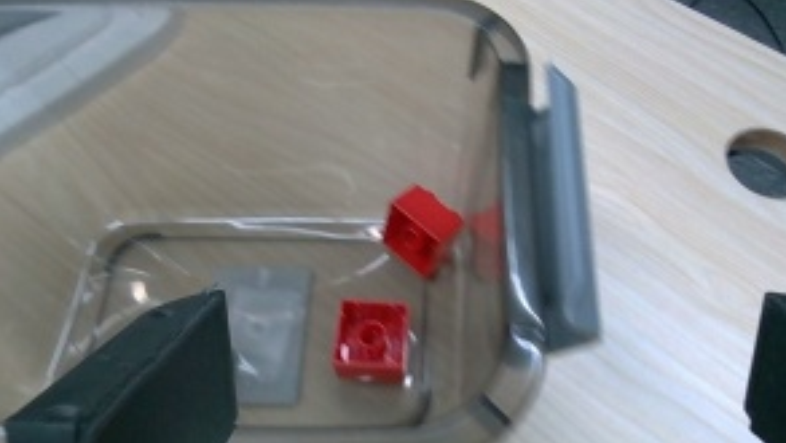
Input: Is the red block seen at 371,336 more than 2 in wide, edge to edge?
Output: No.
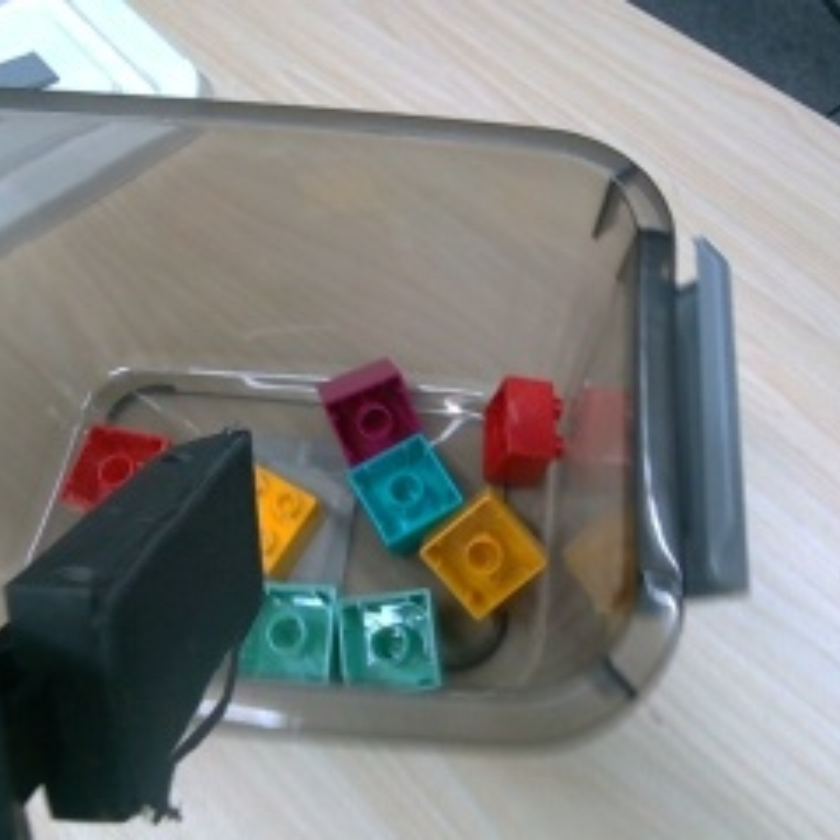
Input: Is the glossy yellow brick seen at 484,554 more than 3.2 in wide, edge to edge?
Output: No.
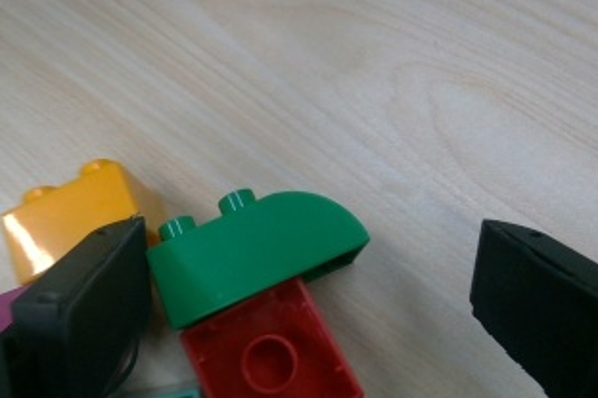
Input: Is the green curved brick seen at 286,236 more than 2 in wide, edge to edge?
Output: No.
